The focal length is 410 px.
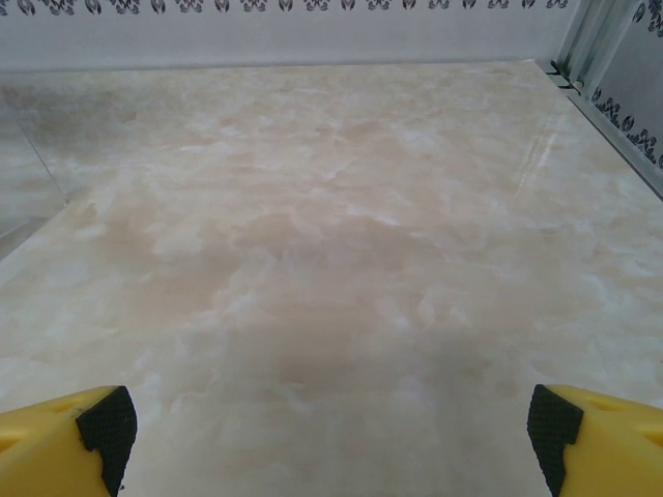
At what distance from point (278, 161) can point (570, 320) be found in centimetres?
20.4

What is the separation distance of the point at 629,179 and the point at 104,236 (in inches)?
13.56

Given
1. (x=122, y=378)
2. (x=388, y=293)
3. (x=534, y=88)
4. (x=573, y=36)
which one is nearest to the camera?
(x=122, y=378)

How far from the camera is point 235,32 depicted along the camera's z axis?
388 mm

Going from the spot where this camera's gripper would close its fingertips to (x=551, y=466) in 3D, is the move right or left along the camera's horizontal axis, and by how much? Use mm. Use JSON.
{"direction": "right", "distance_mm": 46}

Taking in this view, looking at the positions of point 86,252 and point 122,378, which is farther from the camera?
point 86,252

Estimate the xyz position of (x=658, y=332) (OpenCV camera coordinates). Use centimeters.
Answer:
(16.0, 3.9, 19.8)

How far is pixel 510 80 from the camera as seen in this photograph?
374 mm

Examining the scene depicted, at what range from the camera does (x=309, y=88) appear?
1.173 ft

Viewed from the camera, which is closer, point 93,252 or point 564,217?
point 93,252

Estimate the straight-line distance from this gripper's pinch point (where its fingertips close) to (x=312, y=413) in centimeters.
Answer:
8.4

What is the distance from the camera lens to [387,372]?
18.3cm

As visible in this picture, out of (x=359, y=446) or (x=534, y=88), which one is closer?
(x=359, y=446)

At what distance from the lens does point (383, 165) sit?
286mm

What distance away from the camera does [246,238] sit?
237 mm

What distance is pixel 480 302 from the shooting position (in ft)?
0.686

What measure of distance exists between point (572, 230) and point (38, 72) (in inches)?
18.25

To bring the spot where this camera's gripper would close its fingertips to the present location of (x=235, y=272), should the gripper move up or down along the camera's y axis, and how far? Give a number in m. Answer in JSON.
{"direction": "up", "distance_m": 0.025}

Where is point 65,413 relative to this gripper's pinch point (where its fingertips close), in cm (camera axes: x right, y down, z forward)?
(-5.1, -0.5, -1.8)

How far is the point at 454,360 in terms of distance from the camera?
187 mm

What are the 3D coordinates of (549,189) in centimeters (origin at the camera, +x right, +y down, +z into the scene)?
(14.6, -4.2, 27.1)

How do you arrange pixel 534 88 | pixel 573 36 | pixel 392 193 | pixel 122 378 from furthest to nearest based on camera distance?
pixel 573 36
pixel 534 88
pixel 392 193
pixel 122 378

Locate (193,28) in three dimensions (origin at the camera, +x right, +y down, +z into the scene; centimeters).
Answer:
(-13.1, -21.3, 38.3)

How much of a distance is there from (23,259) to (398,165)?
236mm

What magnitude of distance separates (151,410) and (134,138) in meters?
0.216

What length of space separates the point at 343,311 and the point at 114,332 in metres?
0.111

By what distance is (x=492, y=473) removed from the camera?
6.12 inches
